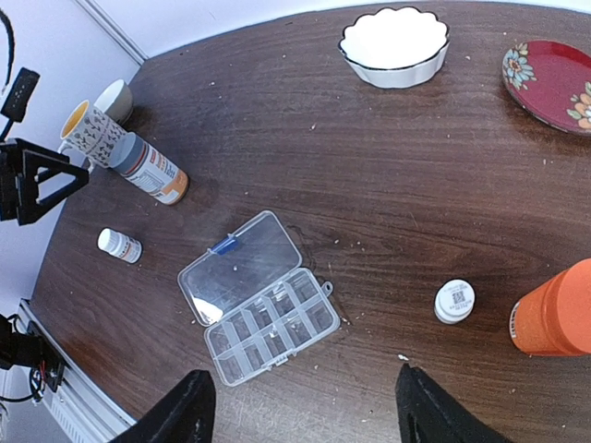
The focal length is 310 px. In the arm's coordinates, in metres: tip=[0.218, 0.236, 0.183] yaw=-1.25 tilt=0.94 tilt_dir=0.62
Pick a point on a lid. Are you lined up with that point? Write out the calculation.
Lid: pixel (257, 254)
Spot straight below the gripper: (383, 371)
Offset right in the image ≈ -0.119 m
Offset up in the image ≈ 0.122 m
Image right, in the arm's axes = (cos(yaw), sin(yaw)) = (cos(-1.25), sin(-1.25)) = (0.315, -0.949)
Image up, in the arm's axes = (-sin(yaw), cos(yaw)) = (0.949, 0.315)
Move = offset right × image right + offset up × image up = -0.119 × (0.315, -0.949) + 0.122 × (0.949, 0.315) = (0.078, 0.151) m
New position = tip + move = (0.218, 0.236) + (0.078, 0.151) = (0.296, 0.387) m
Length of the move = √(0.078² + 0.151²) = 0.170 m
Lined up (within 0.02 m)? 0.170 ≥ 0.02, so no
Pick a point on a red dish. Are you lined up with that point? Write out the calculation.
Red dish: pixel (547, 74)
Spot straight below the gripper: (383, 371)
Offset right in the image ≈ 0.255 m
Offset up in the image ≈ 0.278 m
Image right, in the arm's axes = (cos(yaw), sin(yaw)) = (cos(-1.25), sin(-1.25)) = (0.315, -0.949)
Image up, in the arm's axes = (-sin(yaw), cos(yaw)) = (0.949, 0.315)
Move = offset right × image right + offset up × image up = 0.255 × (0.315, -0.949) + 0.278 × (0.949, 0.315) = (0.344, -0.154) m
New position = tip + move = (0.218, 0.236) + (0.344, -0.154) = (0.562, 0.082) m
Length of the move = √(0.344² + (-0.154)²) = 0.377 m
Lined up (within 0.02 m)? 0.377 ≥ 0.02, so no
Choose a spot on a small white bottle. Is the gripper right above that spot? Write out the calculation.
Small white bottle: pixel (122, 246)
Spot straight below the gripper: (383, 371)
Offset right in the image ≈ -0.314 m
Offset up in the image ≈ 0.148 m
Image right, in the arm's axes = (cos(yaw), sin(yaw)) = (cos(-1.25), sin(-1.25)) = (0.315, -0.949)
Image up, in the arm's axes = (-sin(yaw), cos(yaw)) = (0.949, 0.315)
Move = offset right × image right + offset up × image up = -0.314 × (0.315, -0.949) + 0.148 × (0.949, 0.315) = (0.042, 0.345) m
New position = tip + move = (0.218, 0.236) + (0.042, 0.345) = (0.260, 0.581) m
Length of the move = √(0.042² + 0.345²) = 0.348 m
Lined up (within 0.02 m)? 0.348 ≥ 0.02, so no
